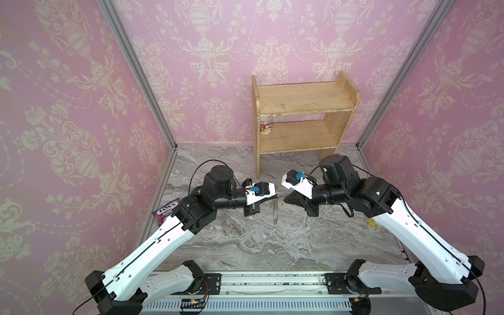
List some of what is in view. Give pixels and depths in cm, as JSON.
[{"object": "wooden two-tier shelf", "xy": [323, 138], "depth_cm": 97.1}]
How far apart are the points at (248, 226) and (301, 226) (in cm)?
24.2
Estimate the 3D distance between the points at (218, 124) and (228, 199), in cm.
73.0
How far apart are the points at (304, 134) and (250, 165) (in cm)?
35.4
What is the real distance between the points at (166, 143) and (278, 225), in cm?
84.2
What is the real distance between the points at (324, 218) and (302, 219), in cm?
10.1
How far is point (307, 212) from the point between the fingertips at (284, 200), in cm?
8.7
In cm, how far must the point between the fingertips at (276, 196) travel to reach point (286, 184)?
9.5
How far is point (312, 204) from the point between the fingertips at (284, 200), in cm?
10.3
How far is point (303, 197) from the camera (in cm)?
55.2
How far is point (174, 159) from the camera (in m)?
1.185
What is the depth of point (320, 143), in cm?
94.7
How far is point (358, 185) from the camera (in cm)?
47.8
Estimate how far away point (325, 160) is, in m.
0.501
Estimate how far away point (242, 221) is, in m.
0.914
